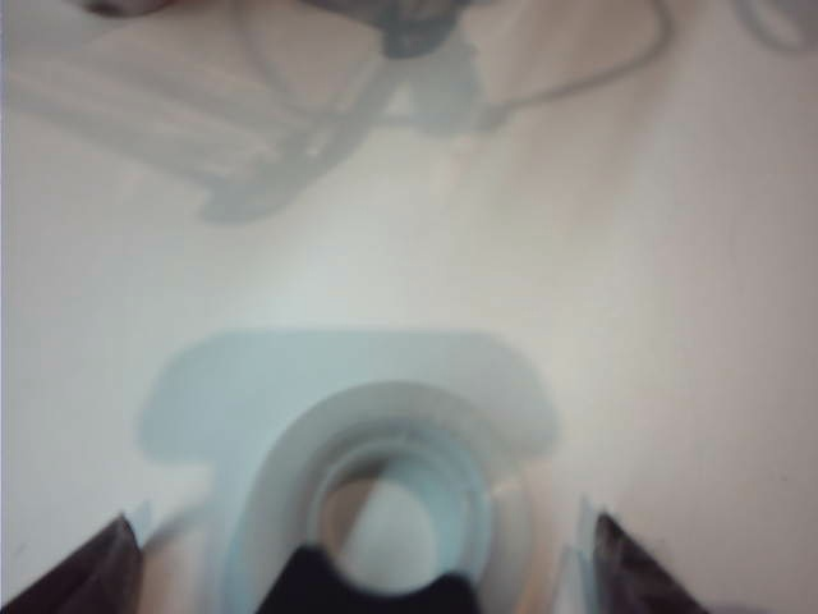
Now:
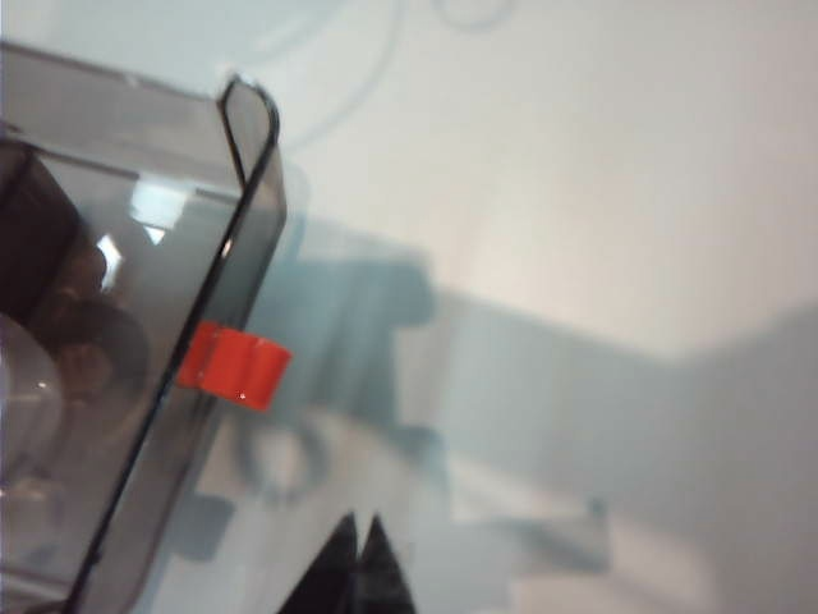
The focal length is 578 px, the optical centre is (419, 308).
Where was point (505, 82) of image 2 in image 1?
out of view
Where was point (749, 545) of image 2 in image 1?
out of view
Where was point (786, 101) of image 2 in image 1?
out of view
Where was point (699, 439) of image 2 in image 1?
out of view
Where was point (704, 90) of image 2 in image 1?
out of view
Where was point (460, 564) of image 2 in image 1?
[735, 121]
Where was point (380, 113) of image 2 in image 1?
out of view
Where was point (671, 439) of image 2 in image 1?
out of view
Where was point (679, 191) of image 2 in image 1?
out of view
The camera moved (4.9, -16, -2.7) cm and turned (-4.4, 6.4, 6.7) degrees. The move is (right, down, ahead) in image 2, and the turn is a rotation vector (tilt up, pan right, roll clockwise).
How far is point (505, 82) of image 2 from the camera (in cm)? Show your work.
In image 1: out of view, so can't triangulate
Depth ≈ 28.8 cm
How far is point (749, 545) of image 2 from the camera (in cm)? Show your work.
In image 1: out of view, so can't triangulate
Depth ≈ 20.7 cm
